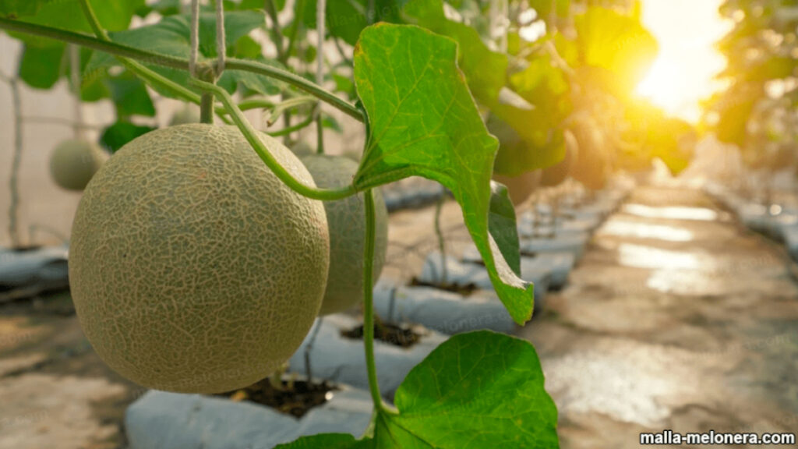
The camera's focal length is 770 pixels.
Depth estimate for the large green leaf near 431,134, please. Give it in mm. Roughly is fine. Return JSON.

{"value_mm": 390}

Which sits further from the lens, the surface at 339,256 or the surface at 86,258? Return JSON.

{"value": "surface at 339,256"}

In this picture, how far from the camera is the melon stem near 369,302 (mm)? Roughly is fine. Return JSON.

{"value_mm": 458}

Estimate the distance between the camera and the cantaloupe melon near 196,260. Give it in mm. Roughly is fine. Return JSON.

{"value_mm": 447}

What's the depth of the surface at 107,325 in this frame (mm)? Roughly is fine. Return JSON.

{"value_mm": 458}

